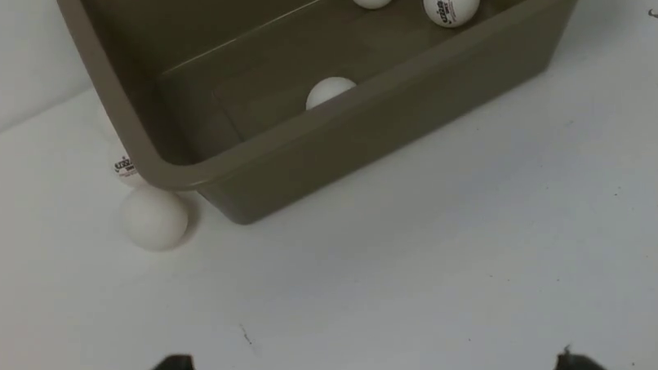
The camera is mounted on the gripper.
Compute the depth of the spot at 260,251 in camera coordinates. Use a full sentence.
From the viewpoint of this photo, the spot at 260,251 is 460 mm away.
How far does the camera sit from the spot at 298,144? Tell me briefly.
The depth of the spot at 298,144 is 391 mm.
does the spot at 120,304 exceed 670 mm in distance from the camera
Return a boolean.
False
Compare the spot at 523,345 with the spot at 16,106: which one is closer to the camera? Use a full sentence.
Depth-wise, of the spot at 523,345 and the spot at 16,106, the nearer is the spot at 523,345.
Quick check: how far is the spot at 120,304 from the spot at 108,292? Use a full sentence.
The distance separating the spot at 120,304 and the spot at 108,292 is roughly 13 mm.
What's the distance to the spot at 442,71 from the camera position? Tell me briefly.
The spot at 442,71 is at a depth of 420 mm.
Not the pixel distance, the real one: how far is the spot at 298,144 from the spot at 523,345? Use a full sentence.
The estimated distance from the spot at 523,345 to the spot at 298,144 is 164 mm.
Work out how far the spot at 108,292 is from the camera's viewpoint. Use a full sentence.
The distance from the camera to the spot at 108,292 is 458 mm.
